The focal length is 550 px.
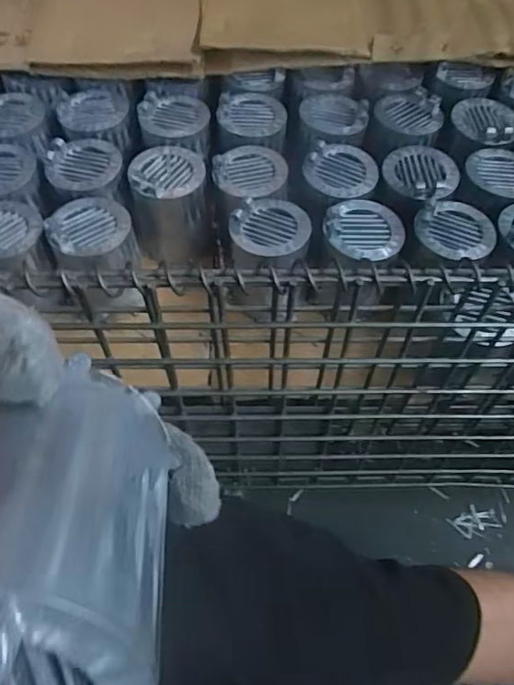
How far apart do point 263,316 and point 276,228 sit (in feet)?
0.347

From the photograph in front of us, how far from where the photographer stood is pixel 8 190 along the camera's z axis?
0.609m

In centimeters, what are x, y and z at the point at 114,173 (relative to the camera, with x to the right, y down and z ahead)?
(-16.0, -19.1, 62.2)

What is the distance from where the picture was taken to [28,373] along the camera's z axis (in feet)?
0.592

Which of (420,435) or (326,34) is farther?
(326,34)

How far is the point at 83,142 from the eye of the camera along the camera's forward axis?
646 millimetres

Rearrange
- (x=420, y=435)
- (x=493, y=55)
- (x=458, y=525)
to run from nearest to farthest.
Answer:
(x=420, y=435)
(x=493, y=55)
(x=458, y=525)

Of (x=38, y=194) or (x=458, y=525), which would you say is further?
(x=458, y=525)

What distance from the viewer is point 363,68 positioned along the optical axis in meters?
0.687

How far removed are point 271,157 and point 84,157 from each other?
0.214 m

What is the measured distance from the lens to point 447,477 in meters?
0.669

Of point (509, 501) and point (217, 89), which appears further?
point (509, 501)

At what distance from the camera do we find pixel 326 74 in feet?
2.270

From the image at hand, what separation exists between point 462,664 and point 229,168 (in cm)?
55.6

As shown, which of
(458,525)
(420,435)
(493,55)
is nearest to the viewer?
(420,435)

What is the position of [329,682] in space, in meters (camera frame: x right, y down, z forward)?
(0.057, 0.266, 0.431)

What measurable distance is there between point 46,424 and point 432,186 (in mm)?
513

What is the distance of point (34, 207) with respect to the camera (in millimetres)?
595

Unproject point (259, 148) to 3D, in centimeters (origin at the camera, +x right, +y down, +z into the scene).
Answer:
(0.3, -22.9, 64.2)

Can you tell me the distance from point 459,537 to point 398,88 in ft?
1.961

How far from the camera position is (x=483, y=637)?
511 millimetres

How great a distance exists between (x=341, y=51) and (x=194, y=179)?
255 mm

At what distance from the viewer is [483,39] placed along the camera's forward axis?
0.675 m
